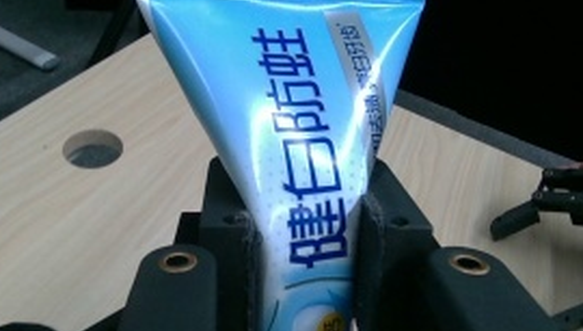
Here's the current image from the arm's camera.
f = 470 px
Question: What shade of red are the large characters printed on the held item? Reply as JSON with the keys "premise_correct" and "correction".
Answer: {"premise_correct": false, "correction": "The large characters are dark blue, not red."}

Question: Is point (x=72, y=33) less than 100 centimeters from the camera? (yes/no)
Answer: No.

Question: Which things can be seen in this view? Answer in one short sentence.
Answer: A blue and white tube, black gripper parts and a light wood tabletop with a round hole are in view.

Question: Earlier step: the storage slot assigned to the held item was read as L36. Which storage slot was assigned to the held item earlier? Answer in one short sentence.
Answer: The held item was assigned to storage slot L36.

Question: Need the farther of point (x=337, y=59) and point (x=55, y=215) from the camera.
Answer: point (x=55, y=215)

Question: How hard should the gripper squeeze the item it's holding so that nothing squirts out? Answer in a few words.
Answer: Gently, with light pressure.

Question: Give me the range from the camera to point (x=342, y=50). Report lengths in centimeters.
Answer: 9.1

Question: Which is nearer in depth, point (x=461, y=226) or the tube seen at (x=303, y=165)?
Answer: tube seen at (x=303, y=165)

